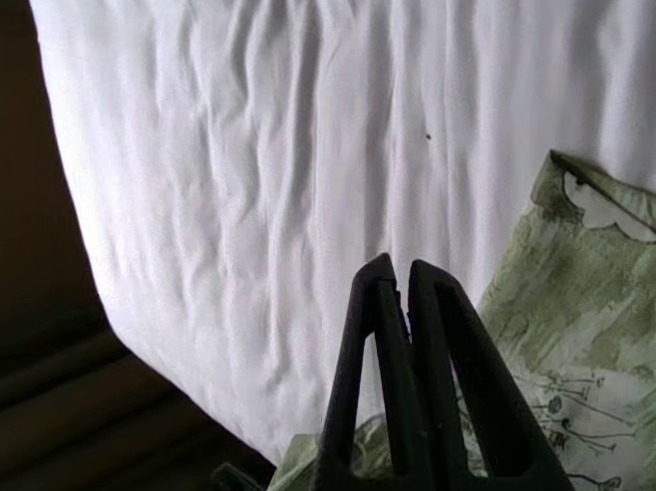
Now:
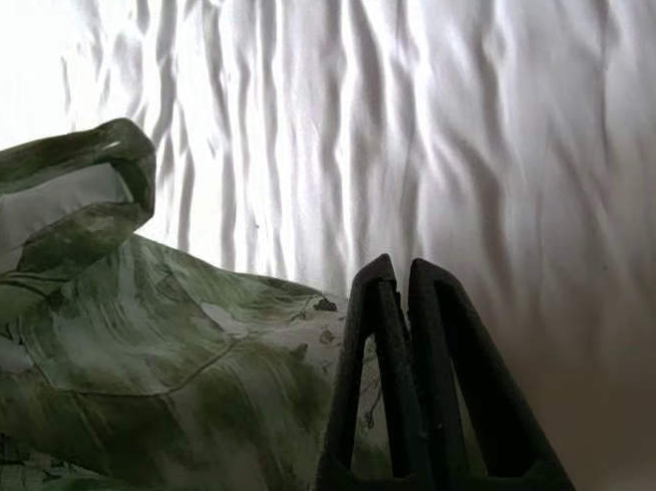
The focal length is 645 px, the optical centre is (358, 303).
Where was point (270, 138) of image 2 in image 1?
out of view
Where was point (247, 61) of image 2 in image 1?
out of view
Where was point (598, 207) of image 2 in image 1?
out of view
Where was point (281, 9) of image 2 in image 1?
out of view
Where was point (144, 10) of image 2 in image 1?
out of view
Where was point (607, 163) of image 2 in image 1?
out of view
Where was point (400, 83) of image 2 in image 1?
out of view
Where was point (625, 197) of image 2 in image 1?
out of view
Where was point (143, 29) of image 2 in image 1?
out of view
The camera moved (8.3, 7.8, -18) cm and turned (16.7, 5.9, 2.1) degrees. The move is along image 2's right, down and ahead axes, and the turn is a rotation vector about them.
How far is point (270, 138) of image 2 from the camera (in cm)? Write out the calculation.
Same point in image 1: out of view, so can't triangulate
Depth by eye ≈ 50.6 cm
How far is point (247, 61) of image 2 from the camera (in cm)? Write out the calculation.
Same point in image 1: out of view, so can't triangulate
Depth by eye ≈ 51.0 cm
